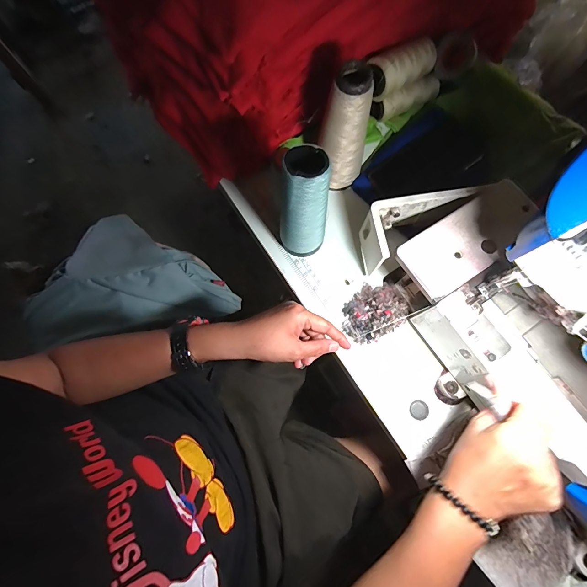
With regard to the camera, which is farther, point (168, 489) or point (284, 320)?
point (284, 320)

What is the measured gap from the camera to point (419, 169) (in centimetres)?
49.0

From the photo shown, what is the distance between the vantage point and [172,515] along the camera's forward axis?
0.269m

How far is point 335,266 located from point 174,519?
35.5cm

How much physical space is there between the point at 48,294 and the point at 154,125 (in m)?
1.080

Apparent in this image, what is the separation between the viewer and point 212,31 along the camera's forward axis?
1.111ft

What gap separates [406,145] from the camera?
19.61 inches

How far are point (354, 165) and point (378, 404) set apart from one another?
0.343m

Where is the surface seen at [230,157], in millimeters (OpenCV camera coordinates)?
(-94, -202, 473)

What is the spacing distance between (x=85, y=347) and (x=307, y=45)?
1.454ft

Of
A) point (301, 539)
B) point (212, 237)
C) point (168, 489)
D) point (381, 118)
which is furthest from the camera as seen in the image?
point (212, 237)

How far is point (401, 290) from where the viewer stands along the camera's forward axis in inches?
18.01

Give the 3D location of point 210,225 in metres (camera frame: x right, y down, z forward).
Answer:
(-0.321, -0.262, 1.229)

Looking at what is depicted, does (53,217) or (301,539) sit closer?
(301,539)

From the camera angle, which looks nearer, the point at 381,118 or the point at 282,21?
the point at 282,21

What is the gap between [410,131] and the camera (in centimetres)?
51.1

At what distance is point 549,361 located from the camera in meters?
0.338

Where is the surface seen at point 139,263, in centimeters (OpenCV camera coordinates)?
(-29.6, -5.8, 61.2)

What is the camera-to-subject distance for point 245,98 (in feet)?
1.285

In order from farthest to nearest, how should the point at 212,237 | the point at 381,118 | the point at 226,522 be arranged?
the point at 212,237 → the point at 381,118 → the point at 226,522

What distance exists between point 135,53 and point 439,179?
0.466m

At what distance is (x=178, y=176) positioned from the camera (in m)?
1.415

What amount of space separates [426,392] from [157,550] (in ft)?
1.144
